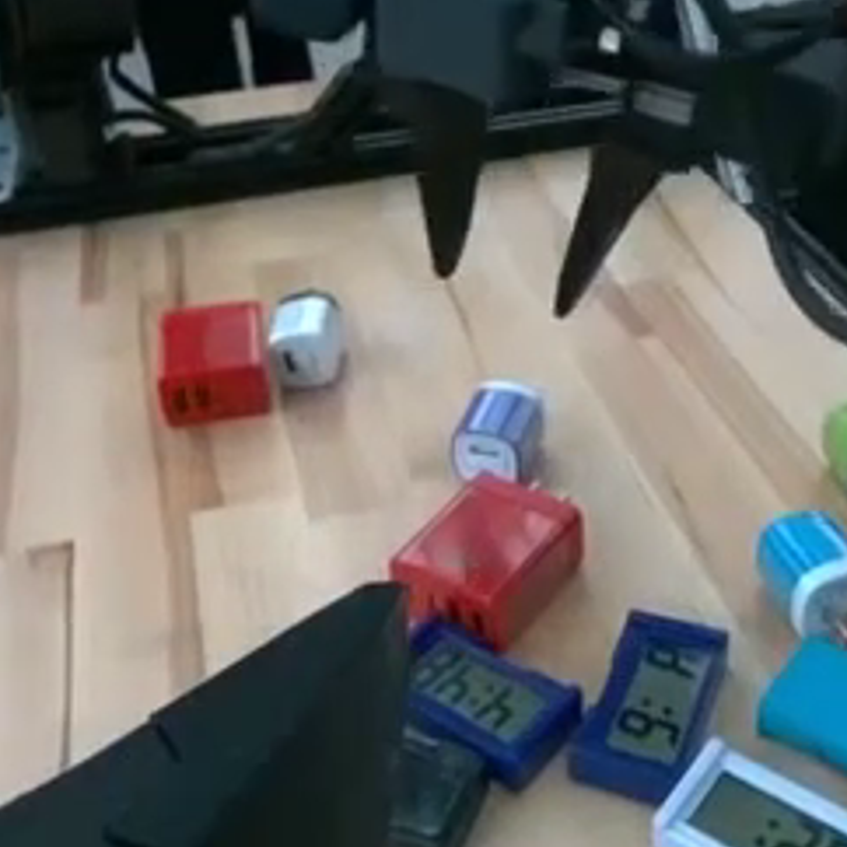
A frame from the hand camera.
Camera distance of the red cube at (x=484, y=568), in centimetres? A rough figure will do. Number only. 38
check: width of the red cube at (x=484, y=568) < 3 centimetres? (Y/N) N
